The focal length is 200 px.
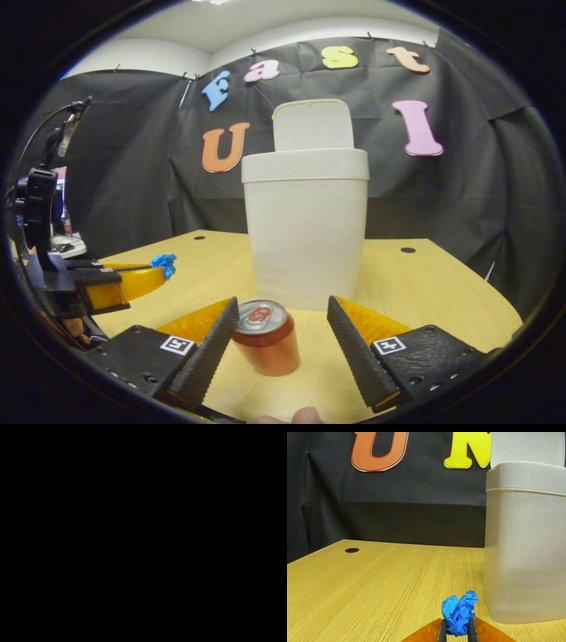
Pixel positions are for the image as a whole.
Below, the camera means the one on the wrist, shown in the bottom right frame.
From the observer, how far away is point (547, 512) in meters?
0.20

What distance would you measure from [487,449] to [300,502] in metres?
0.84

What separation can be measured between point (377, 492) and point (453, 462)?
329mm

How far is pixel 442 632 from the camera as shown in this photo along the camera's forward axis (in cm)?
12.1

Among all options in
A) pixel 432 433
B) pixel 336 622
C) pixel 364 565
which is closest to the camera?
pixel 336 622

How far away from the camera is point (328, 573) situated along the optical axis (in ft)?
1.49

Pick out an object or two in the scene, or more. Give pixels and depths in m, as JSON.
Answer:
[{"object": "blue crumpled paper", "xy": [458, 612], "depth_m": 0.144}, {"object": "white bin", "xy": [544, 543], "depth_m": 0.217}, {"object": "wooden table", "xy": [330, 597], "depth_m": 0.340}]

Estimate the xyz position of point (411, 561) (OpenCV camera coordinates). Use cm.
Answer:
(-4.7, 8.0, 56.2)

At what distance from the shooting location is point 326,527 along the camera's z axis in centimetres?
82.3

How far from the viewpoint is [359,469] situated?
0.76 meters

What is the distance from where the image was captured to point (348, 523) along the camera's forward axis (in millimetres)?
797

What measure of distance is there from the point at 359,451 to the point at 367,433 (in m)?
0.11

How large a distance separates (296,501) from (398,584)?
0.68 m

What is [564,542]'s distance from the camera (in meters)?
0.21

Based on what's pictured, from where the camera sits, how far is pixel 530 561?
0.23 m

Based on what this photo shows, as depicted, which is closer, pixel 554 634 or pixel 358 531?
pixel 554 634

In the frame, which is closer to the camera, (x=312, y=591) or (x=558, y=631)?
(x=558, y=631)

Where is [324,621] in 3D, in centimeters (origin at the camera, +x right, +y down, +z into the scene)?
(-18.1, 15.8, 26.4)
